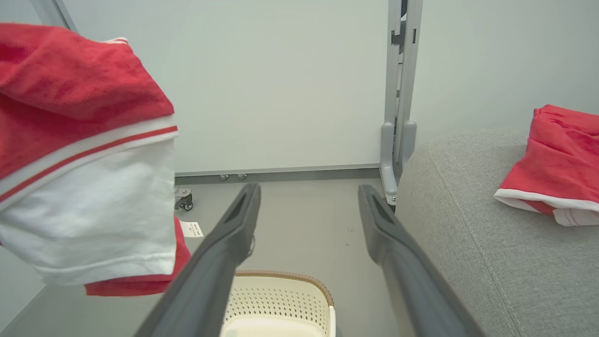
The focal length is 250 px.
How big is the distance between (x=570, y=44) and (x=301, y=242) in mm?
899

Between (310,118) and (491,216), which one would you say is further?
(310,118)

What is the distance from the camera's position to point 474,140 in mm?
434

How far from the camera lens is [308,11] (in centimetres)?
65.3

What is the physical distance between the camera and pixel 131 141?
17.0 centimetres

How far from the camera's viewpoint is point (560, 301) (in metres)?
0.21

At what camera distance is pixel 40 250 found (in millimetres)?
159

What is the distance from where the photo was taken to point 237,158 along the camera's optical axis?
0.96m

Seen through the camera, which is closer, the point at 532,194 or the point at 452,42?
the point at 532,194

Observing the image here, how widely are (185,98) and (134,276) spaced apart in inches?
30.39

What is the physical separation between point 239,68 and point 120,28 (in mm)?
383

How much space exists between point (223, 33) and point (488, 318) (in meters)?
0.83

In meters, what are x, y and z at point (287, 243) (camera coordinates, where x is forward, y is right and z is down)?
(0.747, -0.036, 0.230)

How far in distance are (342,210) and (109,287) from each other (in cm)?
69.9

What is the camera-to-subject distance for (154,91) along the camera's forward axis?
165 mm

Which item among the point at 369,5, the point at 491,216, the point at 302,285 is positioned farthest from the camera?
the point at 369,5

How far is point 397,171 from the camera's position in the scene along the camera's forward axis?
0.85 m

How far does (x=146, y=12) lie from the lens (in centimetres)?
70.2

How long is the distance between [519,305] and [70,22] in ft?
3.95

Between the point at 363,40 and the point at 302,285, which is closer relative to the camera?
the point at 302,285

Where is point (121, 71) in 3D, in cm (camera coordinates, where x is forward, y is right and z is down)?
(15.6, -11.6, -6.3)

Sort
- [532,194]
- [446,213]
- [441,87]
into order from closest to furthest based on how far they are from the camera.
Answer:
[532,194] < [446,213] < [441,87]

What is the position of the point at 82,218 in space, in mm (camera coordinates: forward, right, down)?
(164, -149, 35)
